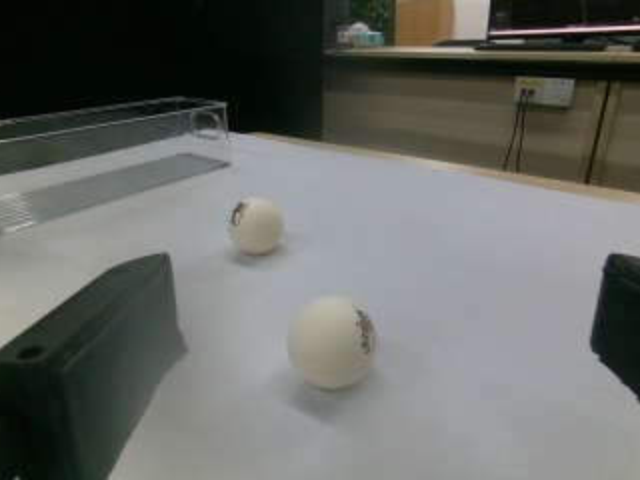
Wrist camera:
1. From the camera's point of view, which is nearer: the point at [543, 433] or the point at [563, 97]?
the point at [543, 433]
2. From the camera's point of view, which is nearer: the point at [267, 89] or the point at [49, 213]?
the point at [49, 213]
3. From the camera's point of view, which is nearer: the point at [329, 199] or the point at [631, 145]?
the point at [329, 199]
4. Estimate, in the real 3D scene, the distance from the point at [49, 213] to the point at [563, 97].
1395 millimeters
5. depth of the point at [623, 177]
1282 millimeters
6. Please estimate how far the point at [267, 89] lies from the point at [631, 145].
1081 millimeters
